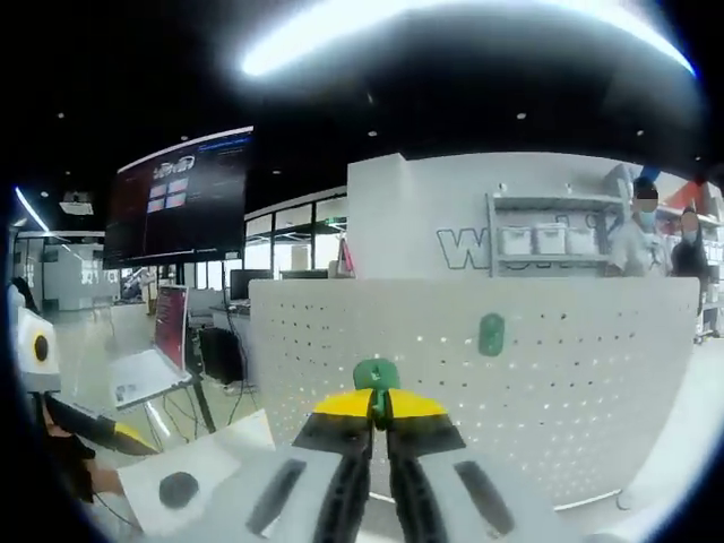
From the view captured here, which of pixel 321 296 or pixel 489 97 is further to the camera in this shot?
pixel 489 97

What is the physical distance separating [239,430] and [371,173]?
2936 millimetres

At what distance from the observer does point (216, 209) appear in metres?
0.462

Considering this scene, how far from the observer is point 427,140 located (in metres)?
2.531

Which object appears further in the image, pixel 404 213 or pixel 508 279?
pixel 404 213

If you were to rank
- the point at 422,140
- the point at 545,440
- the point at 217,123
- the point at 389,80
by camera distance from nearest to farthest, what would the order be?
the point at 545,440 < the point at 389,80 < the point at 217,123 < the point at 422,140

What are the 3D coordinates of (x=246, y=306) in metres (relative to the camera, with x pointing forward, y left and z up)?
(2.481, 1.522, -0.333)

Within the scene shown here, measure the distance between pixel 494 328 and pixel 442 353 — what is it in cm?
6.1

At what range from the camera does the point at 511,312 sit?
0.208 m

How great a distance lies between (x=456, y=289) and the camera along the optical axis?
0.232m

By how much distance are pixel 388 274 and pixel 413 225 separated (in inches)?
25.14

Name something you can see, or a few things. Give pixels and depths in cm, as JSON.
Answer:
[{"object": "green hook", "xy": [376, 373], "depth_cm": 12.4}, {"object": "pegboard", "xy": [566, 373], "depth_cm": 17.9}, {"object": "shelf", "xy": [554, 204], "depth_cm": 181.1}, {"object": "large dark screen", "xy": [181, 209], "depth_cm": 44.2}, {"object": "white wall", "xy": [413, 221], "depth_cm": 275.9}, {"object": "dark ceiling", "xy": [373, 106], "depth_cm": 195.9}]

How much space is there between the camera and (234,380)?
2.074 meters

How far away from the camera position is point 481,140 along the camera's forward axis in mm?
2289

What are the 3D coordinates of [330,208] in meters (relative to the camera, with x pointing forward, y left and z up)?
(3.990, 0.794, 1.195)

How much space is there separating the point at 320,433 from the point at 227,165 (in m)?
0.627

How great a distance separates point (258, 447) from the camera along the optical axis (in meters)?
0.382

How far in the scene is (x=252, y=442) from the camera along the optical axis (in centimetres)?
39.2
